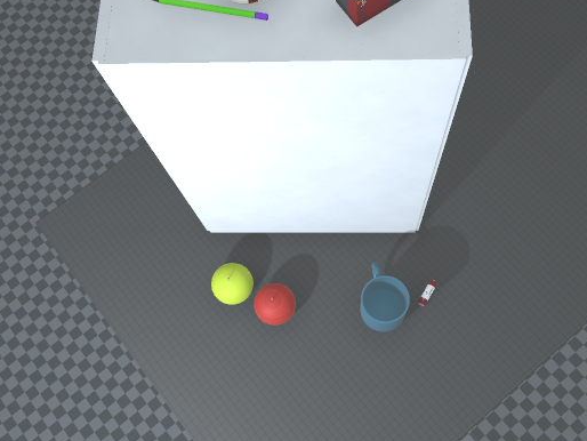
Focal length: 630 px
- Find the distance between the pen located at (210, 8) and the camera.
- around 70.1 centimetres
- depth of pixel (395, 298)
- around 115.1 centimetres
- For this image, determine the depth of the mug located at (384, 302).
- around 115.0 centimetres
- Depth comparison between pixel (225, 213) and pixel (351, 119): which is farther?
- pixel (225, 213)
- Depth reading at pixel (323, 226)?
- around 117.9 centimetres
